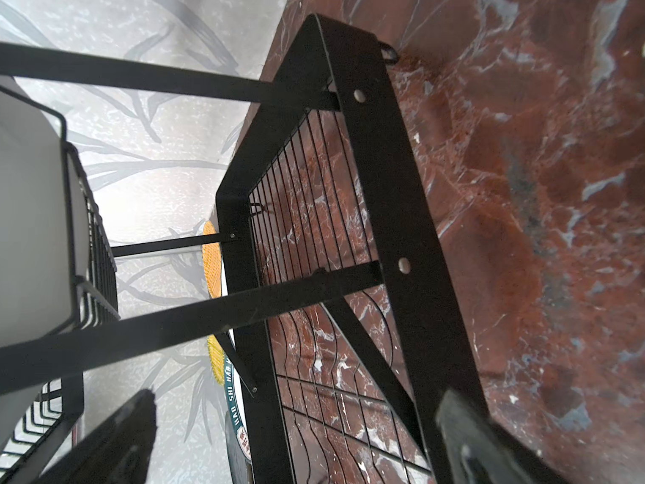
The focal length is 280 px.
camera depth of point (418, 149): 20.6 centimetres
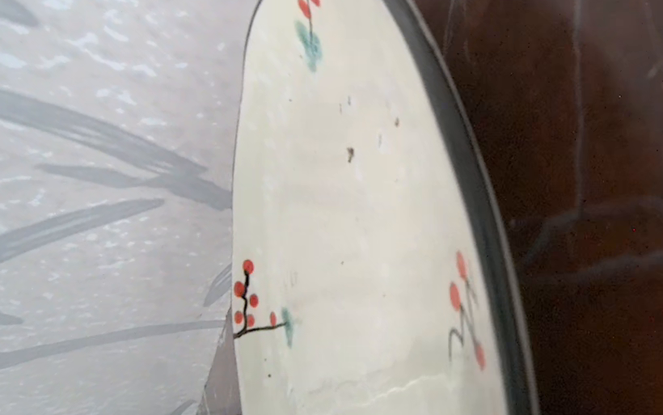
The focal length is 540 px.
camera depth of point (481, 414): 9.8 centimetres
